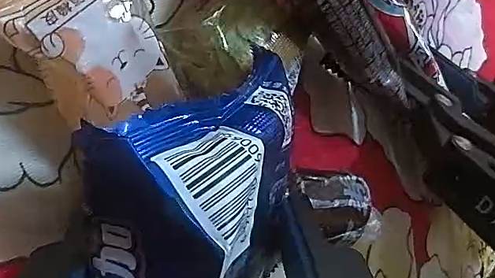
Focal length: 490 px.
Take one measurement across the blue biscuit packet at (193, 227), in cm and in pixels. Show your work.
Real size: about 3.6 cm
Opposite edges: (90, 232), (270, 224)
Size in pixels = sqrt((270 - 90)^2 + (232 - 224)^2) = 180 px
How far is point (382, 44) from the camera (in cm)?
14.2
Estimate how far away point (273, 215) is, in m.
0.100
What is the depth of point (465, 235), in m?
0.203
